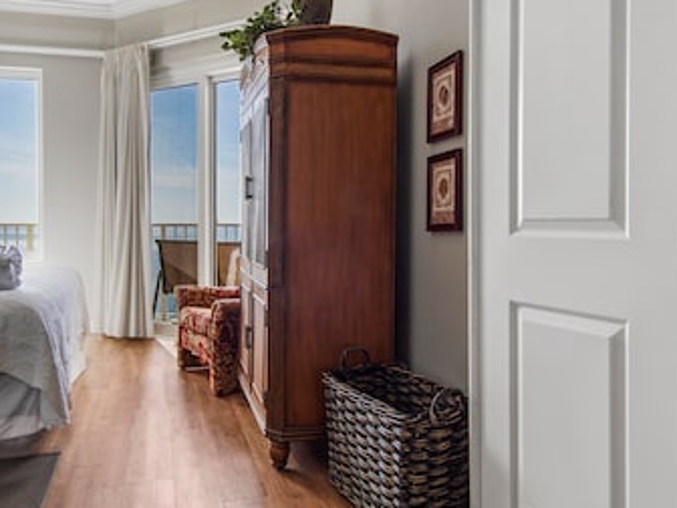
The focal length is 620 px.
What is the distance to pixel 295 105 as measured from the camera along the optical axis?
95.7 inches

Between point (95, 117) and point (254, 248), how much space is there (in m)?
3.14

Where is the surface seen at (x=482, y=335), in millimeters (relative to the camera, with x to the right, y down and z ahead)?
(402, 230, 1806)

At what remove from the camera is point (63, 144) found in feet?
16.9

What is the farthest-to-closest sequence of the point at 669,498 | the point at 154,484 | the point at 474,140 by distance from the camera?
1. the point at 154,484
2. the point at 474,140
3. the point at 669,498

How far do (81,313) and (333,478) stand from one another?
6.80 ft

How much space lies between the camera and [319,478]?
2492 mm

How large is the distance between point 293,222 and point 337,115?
18.5 inches

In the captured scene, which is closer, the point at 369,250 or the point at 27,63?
the point at 369,250

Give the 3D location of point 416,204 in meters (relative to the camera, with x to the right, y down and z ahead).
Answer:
(0.33, -0.22, 2.70)

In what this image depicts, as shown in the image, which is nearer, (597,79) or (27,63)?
(597,79)

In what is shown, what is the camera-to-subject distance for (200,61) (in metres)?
4.89

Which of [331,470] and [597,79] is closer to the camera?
[597,79]

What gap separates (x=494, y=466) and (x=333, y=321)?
0.94 meters

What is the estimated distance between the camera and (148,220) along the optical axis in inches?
199

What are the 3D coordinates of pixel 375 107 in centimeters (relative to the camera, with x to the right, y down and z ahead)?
(15, -60, 253)

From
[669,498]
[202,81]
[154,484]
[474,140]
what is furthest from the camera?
[202,81]

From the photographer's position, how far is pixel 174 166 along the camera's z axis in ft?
17.0

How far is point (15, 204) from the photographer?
5.17 meters

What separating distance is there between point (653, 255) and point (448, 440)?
947 mm

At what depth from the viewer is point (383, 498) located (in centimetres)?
203

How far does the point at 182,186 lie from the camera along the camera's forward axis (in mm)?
5161

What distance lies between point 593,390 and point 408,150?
4.98 feet
